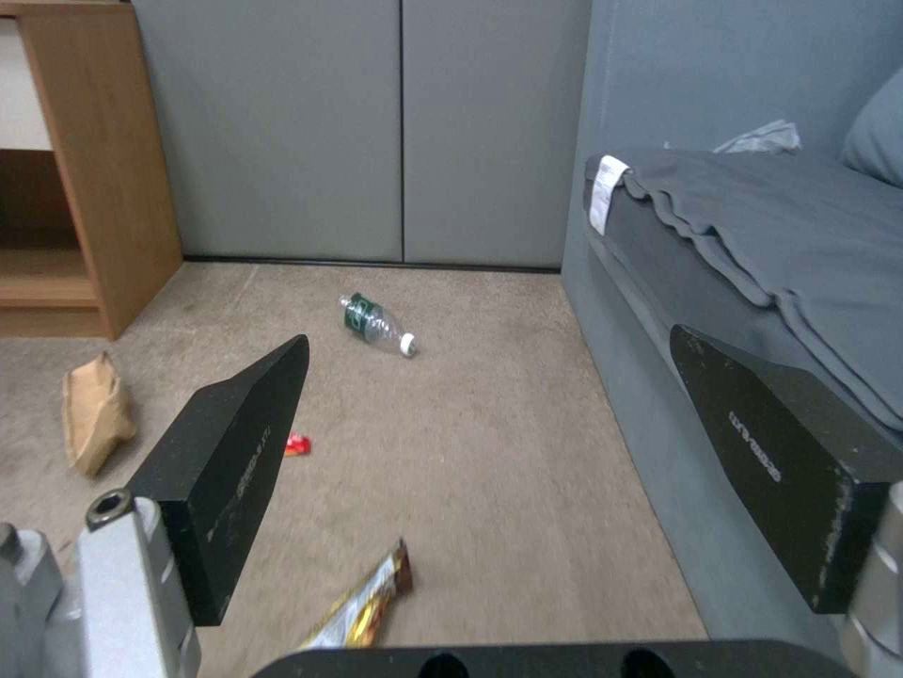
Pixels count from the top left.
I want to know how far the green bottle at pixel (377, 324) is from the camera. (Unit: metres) 0.896 m
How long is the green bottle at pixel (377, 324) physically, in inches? 7.1 in
